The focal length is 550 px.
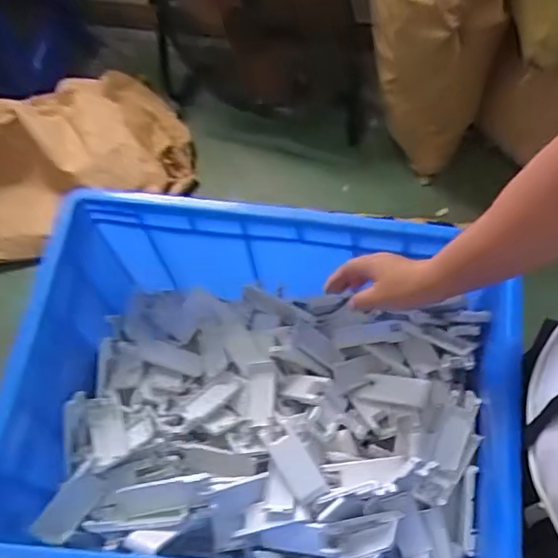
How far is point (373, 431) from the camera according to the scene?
2.253ft

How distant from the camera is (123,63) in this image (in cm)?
203.1

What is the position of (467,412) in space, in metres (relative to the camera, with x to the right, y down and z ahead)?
(0.236, 0.166, 0.636)

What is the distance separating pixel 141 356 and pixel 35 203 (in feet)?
3.117

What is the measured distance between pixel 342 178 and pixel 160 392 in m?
1.043

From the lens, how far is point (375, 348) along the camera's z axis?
73.3 cm

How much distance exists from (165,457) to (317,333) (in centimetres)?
25.4

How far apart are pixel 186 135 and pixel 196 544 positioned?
124.8cm

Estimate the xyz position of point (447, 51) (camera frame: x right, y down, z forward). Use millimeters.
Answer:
(394, -497, 1323)

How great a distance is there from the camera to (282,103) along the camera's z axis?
5.783 ft

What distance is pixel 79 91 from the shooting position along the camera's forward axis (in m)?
1.651

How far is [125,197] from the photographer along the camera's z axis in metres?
0.702

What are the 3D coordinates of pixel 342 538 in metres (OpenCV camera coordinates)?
(0.073, 0.311, 0.605)

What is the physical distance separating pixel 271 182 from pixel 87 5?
69.3 centimetres

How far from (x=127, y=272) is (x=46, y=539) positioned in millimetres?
368

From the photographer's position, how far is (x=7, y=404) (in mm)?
594

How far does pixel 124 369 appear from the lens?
29.39 inches

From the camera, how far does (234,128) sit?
1.722m
